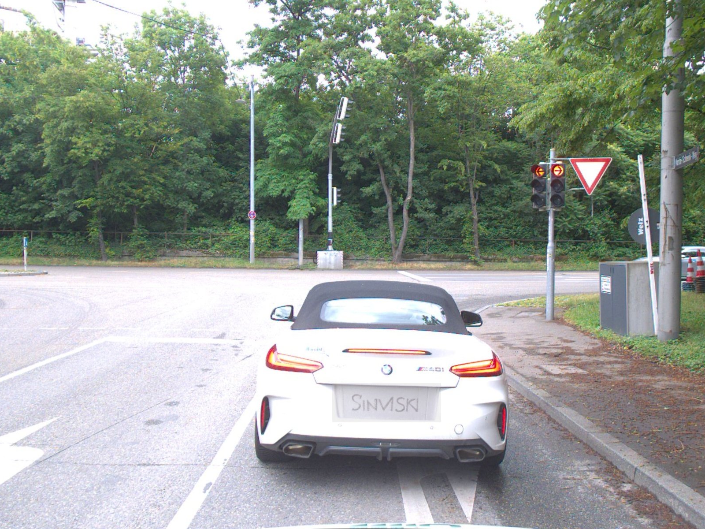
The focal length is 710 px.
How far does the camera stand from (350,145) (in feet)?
137

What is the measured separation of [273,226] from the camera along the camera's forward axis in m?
41.4

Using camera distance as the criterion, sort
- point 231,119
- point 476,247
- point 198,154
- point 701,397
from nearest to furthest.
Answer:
1. point 701,397
2. point 476,247
3. point 231,119
4. point 198,154

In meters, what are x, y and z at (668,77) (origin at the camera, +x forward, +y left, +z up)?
(9.48, -4.26, 2.40)

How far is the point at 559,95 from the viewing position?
53.0 feet

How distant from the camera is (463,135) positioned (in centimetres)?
3939

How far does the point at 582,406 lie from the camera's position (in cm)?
694

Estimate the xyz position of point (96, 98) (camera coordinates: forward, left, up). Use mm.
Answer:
(35860, 12826, 7944)

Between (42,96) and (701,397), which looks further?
(42,96)

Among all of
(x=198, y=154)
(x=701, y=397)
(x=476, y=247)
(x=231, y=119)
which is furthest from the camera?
(x=198, y=154)

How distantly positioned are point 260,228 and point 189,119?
7.67m

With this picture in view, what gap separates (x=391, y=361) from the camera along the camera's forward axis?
4.66 metres

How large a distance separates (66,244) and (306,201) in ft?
45.3

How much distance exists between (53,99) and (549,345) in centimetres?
3491

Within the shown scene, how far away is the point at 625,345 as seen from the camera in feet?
37.1

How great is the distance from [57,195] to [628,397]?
37516 millimetres

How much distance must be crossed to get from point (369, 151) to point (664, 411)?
34346 millimetres

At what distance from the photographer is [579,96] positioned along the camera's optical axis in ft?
51.7

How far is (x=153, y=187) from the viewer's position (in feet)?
134

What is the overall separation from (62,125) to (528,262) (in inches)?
1025

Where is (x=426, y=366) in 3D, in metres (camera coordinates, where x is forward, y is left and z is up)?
(4.62, -0.48, -0.63)

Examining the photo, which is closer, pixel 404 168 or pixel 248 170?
pixel 404 168
